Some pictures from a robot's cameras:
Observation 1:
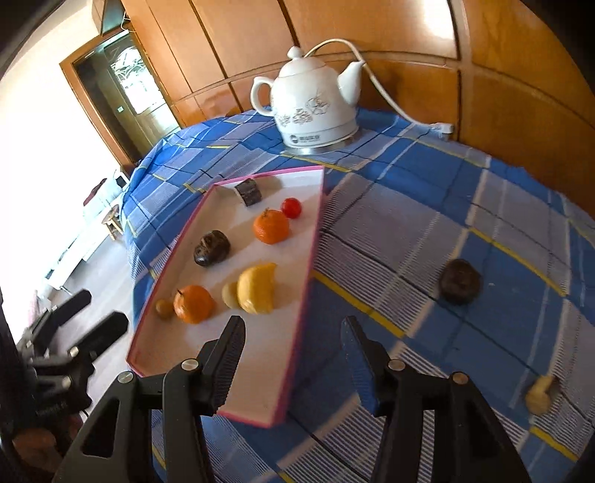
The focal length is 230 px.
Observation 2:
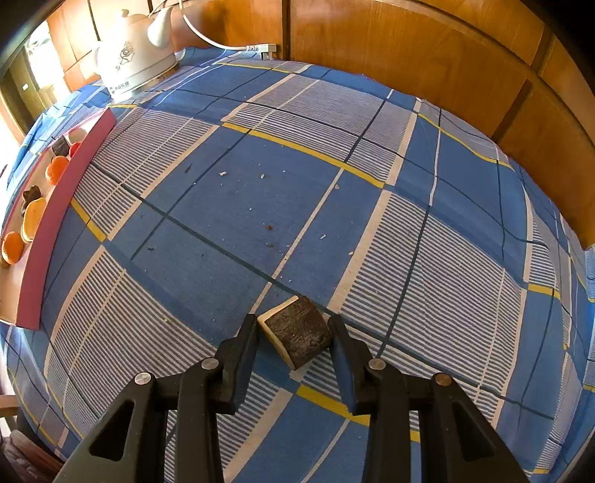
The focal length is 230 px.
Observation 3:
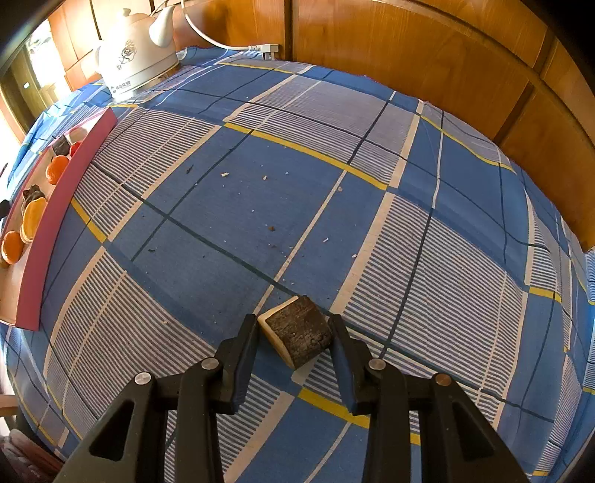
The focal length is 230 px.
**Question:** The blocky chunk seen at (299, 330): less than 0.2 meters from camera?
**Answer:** yes

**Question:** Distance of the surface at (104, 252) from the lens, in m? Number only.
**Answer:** 0.135

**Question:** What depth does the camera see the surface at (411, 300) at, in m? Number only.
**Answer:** 0.130

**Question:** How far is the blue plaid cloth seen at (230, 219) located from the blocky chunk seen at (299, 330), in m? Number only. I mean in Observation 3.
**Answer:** 0.091

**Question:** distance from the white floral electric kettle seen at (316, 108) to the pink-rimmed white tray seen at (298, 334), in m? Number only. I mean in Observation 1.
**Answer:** 0.325

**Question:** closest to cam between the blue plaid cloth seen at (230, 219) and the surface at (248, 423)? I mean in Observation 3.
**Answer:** surface at (248, 423)

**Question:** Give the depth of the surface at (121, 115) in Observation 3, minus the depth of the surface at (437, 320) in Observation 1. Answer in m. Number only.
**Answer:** 0.049

